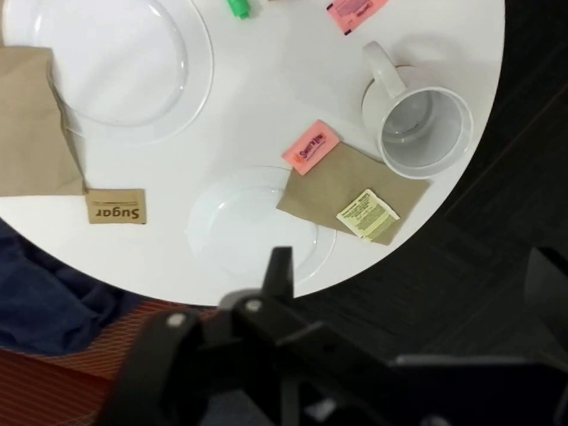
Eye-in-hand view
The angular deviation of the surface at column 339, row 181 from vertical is 88°.
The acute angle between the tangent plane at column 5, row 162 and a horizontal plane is 4°.
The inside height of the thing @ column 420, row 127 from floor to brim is 4 inches.
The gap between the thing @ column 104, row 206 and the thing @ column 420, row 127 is 10 inches.
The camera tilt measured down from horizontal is 60°.
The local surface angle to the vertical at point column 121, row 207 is 90°.
